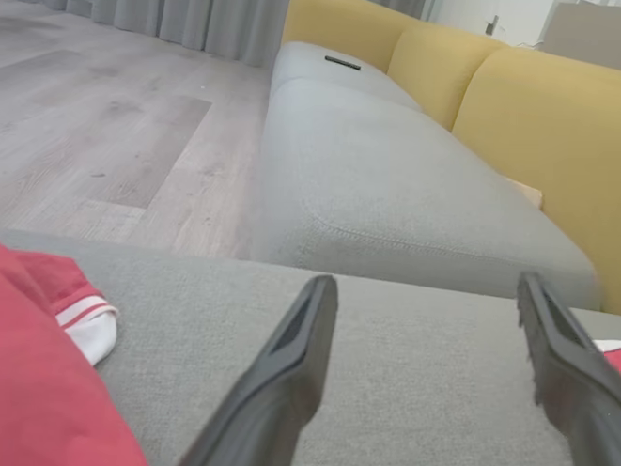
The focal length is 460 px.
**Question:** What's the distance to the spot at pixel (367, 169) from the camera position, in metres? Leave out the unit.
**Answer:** 0.78

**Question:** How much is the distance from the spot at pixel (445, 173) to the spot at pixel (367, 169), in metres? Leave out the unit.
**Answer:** 0.19

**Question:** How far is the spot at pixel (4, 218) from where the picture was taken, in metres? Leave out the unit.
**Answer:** 1.08

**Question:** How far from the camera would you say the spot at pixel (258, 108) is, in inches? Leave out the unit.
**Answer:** 97

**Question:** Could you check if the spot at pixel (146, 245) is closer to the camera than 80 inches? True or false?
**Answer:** True

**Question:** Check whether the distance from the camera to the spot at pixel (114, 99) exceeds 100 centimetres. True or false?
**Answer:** True

